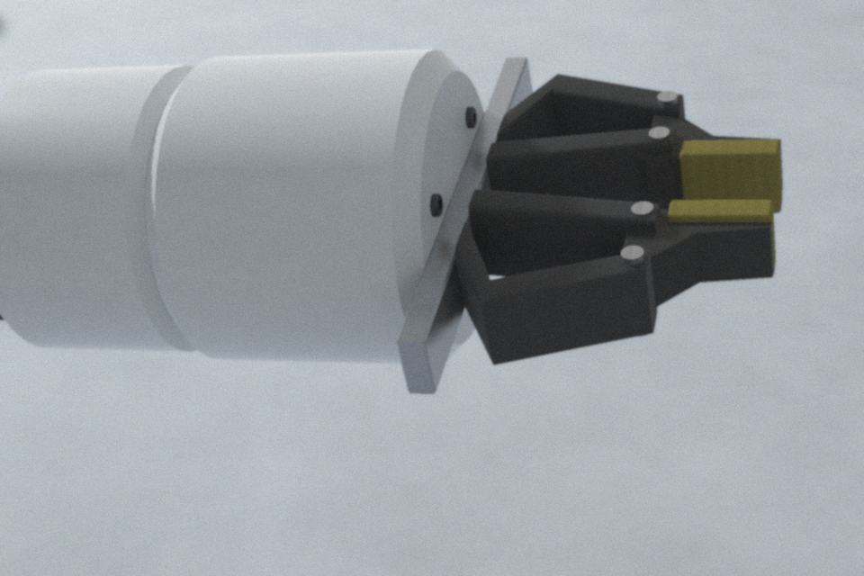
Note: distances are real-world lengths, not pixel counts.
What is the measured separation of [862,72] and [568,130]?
0.478m

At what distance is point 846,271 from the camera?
641 mm

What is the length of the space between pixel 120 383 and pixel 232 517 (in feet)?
0.284

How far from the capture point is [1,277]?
346 mm

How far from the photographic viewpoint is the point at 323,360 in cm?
34.7

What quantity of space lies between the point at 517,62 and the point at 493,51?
0.439 metres

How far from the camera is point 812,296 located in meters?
0.625

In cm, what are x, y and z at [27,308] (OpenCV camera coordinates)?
(-9.1, 0.5, 35.0)

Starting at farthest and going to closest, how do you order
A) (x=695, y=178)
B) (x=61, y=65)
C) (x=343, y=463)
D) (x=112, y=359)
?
(x=61, y=65), (x=112, y=359), (x=343, y=463), (x=695, y=178)

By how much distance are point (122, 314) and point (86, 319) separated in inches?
0.40

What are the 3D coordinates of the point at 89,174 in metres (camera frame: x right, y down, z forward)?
(-0.074, -0.025, 0.335)

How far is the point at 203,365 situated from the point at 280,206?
267 millimetres

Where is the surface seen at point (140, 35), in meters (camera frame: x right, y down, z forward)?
(-0.154, -0.134, 0.821)

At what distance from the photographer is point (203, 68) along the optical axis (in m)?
0.344

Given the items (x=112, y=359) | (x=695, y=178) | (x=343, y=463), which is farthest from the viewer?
(x=112, y=359)

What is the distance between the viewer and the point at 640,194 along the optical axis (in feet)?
1.129

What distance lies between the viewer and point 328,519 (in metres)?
0.509

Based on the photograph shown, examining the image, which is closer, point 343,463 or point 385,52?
point 385,52

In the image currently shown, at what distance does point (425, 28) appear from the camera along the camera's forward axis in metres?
0.835

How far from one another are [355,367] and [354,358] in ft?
0.777

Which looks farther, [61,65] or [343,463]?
[61,65]

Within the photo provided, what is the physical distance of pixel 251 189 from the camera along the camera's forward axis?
0.322 m
